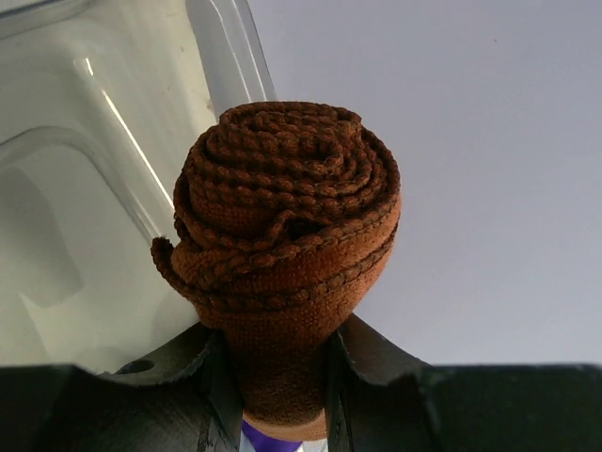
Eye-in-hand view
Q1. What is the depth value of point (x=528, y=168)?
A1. 236 mm.

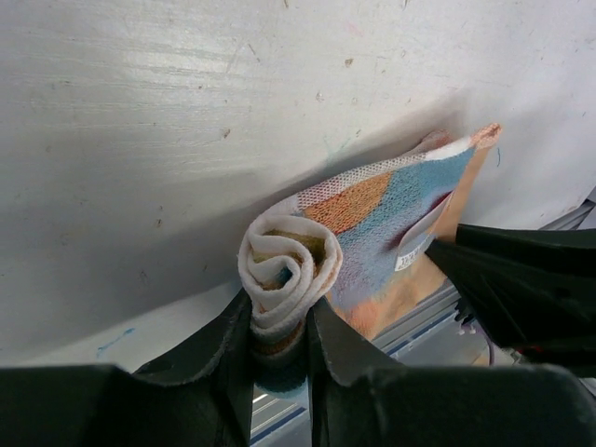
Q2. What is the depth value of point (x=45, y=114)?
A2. 81 mm.

